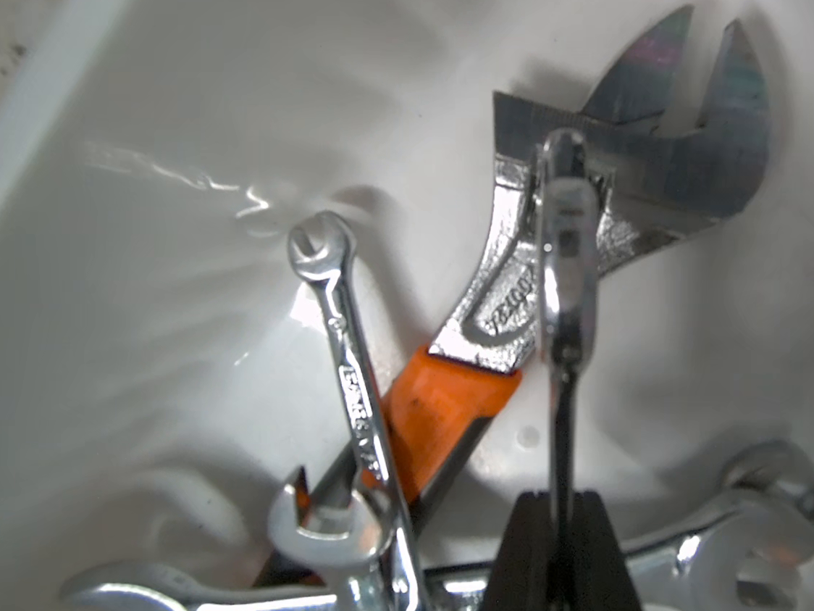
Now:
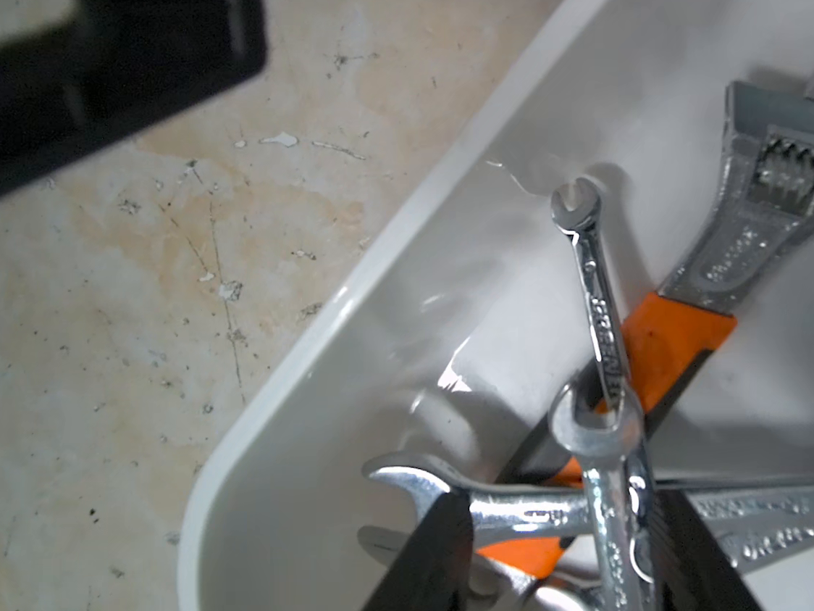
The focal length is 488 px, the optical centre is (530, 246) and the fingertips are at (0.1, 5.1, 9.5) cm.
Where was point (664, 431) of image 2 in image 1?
[452, 507]
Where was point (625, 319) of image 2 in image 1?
[385, 386]
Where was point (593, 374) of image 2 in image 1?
[351, 454]
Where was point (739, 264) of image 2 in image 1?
[518, 314]
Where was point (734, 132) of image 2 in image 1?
[499, 157]
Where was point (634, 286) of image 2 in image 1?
[407, 336]
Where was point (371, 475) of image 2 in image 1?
[71, 598]
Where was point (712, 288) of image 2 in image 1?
[489, 343]
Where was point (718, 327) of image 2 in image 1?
[497, 390]
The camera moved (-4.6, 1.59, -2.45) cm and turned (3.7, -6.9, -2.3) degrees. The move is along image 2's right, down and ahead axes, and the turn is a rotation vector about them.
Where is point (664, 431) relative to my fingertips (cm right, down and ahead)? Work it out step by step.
Same point in image 1: (452, 507)
Lens distortion: small
Without the rotation = (452, 507) rotated by (-3.7, 6.9, 2.3) degrees = (498, 543)
Shift in x = 498 − 664 = -166 px
Pixels from centre = 498 − 530 = -32 px
Depth = (focal length × move right − pixels from centre × move ahead) ÷ shift = (488 × (-4.6) − (-32) × (-2.45)) ÷ (-166) = (-2244.8 − 78.4) ÷ (-166) = -2323.2 ÷ (-166) = 14.0 cm
Right of the camera ≈ 3.8 cm
Down from the camera ≈ 4.9 cm
Offset = (right, down, depth) − fingertips = (3.8, 4.9, 14.0) − (0.1, 5.1, 9.5) = (3.7, -0.2, 4.5) cm
If I closed now, would that point be between the fingertips? no
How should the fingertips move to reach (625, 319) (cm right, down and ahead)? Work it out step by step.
Same point in image 1: (385, 386)
Lens distortion: small
Without the rotation = (385, 386) rotated by (-3.7, 6.9, 2.3) degrees = (439, 411)
Shift in x = 439 − 625 = -186 px
Pixels from centre = 439 − 530 = -91 px
Depth = (focal length × move right − pixels from centre × move ahead) ÷ shift = (488 × (-4.6) − (-91) × (-2.45)) ÷ (-186) = (-2244.8 − 222.95) ÷ (-186) = -2467.75 ÷ (-186) = 13.3 cm
Right of the camera = (x − centre x) × depth ÷ focal length = (625 − 530) × 13.3 ÷ 488 = 2.6 cm
Down from the camera = (y − centre y) × depth ÷ focal length = (319 − 246) × 13.3 ÷ 488 = 2.0 cm
Offset = (right, down, depth) − fingertips = (2.6, 2.0, 13.3) − (0.1, 5.1, 9.5) = (2.5, -3.1, 3.8) cm
If I closed now, would that point be between the fingertips? no
